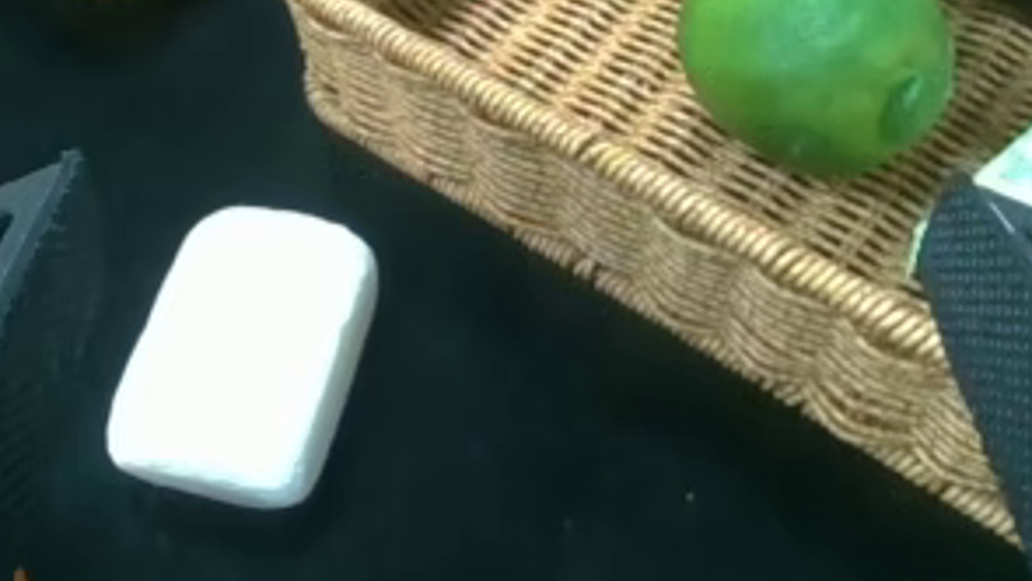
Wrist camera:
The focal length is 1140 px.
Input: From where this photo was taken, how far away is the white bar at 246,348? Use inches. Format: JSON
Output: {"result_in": 12.7}
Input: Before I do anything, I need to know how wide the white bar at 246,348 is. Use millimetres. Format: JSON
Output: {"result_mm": 63}
